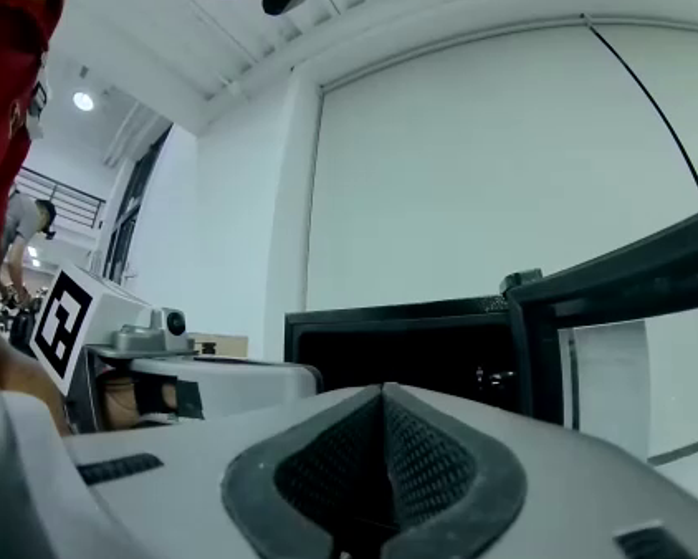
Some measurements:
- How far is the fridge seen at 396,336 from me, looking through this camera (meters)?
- 0.339 meters.
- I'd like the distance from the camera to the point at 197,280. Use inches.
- 56.5 inches.
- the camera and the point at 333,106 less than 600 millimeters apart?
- Nope.
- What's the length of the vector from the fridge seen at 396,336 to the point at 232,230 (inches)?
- 49.7 inches.
